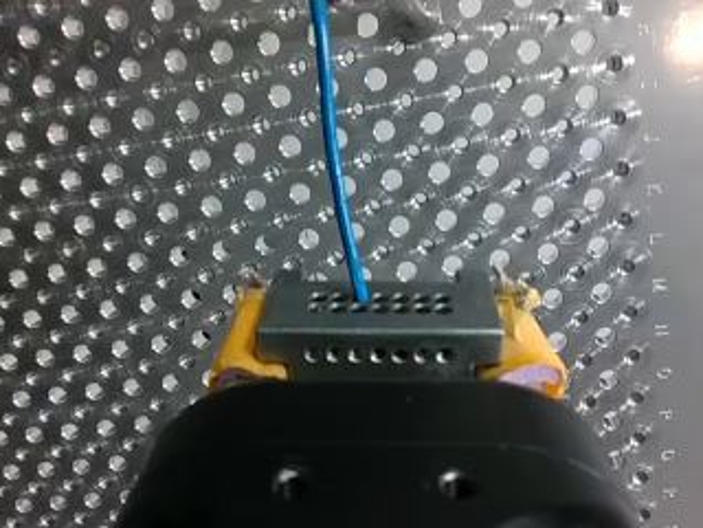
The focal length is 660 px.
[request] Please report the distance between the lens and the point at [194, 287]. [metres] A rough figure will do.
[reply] 0.30
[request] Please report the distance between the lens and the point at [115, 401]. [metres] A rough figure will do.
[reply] 0.33
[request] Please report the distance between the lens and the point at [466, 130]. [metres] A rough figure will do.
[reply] 0.26
